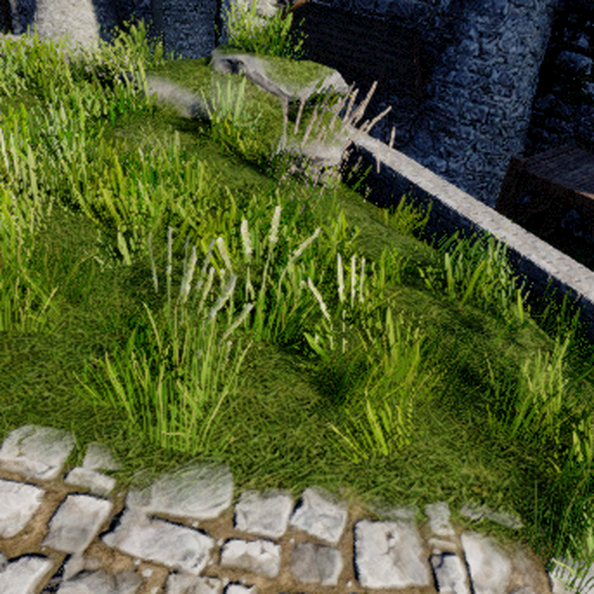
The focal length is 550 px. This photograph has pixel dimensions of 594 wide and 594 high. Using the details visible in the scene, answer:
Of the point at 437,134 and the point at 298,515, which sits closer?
the point at 298,515

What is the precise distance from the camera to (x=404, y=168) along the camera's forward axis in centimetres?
720

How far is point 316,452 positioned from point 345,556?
0.62 metres

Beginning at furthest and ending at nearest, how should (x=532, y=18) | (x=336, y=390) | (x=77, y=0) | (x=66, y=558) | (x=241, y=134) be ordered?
(x=77, y=0), (x=532, y=18), (x=241, y=134), (x=336, y=390), (x=66, y=558)

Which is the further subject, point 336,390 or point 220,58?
point 220,58

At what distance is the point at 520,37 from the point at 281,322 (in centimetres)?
1365

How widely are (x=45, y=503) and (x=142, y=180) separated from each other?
3018mm

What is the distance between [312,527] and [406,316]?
2.13m

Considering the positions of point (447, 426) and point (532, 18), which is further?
point (532, 18)

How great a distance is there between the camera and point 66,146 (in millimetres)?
5457

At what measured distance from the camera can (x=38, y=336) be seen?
3.67 m

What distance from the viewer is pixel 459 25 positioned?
14.9m

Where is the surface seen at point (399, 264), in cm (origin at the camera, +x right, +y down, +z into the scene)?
(98, -31, 507)

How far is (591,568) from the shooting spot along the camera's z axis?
2690 millimetres

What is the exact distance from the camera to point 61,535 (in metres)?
2.64

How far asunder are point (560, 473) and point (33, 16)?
2973 cm

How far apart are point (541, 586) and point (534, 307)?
3478 mm

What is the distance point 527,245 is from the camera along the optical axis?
5742mm

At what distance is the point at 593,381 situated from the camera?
14.7 ft

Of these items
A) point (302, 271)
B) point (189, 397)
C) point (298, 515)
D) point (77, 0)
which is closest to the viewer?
point (298, 515)

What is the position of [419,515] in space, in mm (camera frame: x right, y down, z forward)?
(656, 1134, 2876)

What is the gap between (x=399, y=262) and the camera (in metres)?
4.63

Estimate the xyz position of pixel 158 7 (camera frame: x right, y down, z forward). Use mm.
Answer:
(-6215, -13347, 25883)
